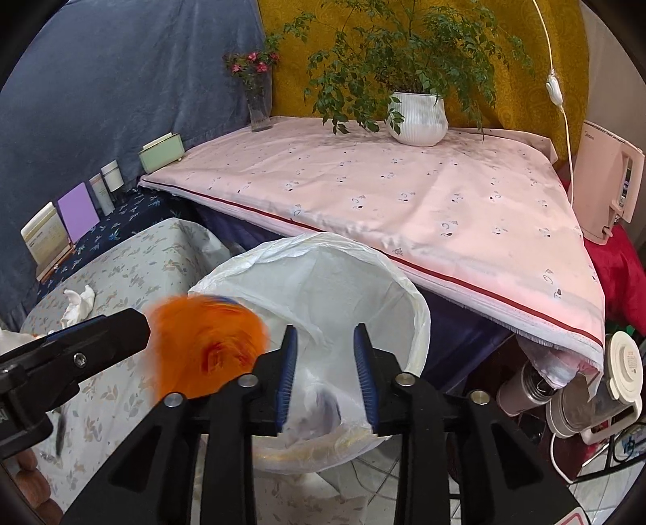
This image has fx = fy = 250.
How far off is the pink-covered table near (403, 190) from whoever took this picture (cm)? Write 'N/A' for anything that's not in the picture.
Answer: 34.4 cm
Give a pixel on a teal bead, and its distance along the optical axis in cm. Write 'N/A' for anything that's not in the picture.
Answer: N/A
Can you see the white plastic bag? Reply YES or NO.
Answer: YES
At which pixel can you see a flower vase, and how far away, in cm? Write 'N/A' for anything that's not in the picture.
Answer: (258, 101), 90.8 cm
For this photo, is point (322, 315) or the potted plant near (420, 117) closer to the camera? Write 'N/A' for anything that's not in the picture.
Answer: Point (322, 315)
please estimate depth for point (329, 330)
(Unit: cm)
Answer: 38.2 cm
